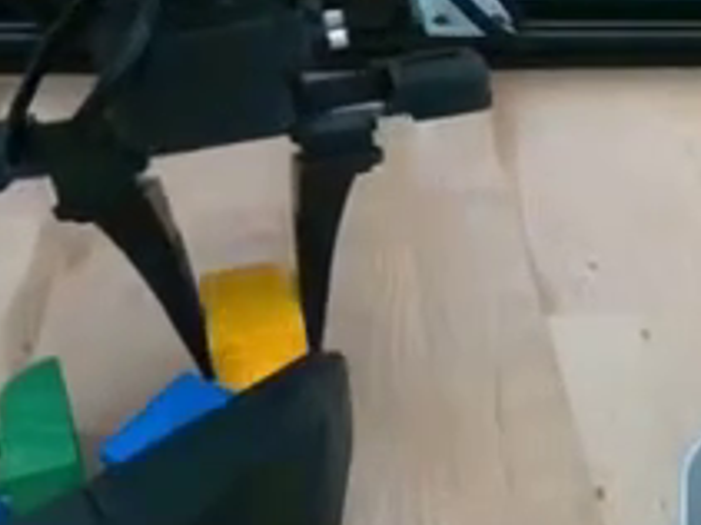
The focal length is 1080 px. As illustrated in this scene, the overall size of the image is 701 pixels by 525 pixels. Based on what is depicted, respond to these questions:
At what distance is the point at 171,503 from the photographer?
7.7cm

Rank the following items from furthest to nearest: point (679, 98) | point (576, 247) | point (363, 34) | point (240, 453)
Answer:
point (679, 98), point (576, 247), point (363, 34), point (240, 453)

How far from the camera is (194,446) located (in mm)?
87

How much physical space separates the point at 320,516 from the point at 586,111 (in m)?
0.474

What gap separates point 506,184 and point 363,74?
0.536 feet

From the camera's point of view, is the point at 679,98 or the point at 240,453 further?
the point at 679,98

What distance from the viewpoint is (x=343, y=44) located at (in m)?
0.358

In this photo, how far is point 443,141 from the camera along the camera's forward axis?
0.521 metres

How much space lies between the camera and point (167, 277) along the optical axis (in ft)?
1.216

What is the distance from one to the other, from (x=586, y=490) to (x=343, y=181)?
127mm

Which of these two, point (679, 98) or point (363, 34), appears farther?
point (679, 98)

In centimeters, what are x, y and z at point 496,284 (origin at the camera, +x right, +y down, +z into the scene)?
(6.0, 0.9, 43.3)

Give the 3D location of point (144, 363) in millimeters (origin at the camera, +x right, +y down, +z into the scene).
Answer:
(-69, 35, 404)

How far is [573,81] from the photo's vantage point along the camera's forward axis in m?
0.566

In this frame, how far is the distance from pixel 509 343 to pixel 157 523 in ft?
1.109

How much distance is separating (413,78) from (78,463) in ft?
0.492

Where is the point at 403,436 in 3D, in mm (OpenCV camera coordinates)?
(20, 58, 369)

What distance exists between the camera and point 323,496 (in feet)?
0.320

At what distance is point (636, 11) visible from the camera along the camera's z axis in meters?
0.613

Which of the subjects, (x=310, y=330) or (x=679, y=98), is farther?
(x=679, y=98)

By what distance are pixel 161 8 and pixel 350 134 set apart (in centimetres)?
7.7

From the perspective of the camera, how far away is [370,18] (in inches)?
13.93

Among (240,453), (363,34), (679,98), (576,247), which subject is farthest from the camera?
(679,98)
